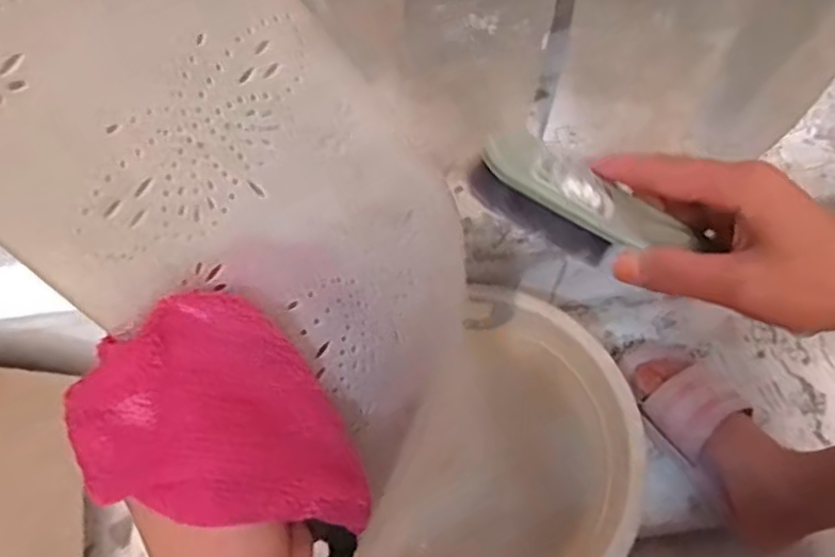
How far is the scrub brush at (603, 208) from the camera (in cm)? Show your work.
Edges: (498, 137), (704, 251)
Real span parallel to the image plane ~ 11.6 cm
Span in pixels = sqrt((704 - 498)**2 + (251 - 137)**2) = 235 px
Focal length ~ 700 px
Distance = focal length * real span / span in pixels = 700 * 11.6 / 235 = 34.6 cm
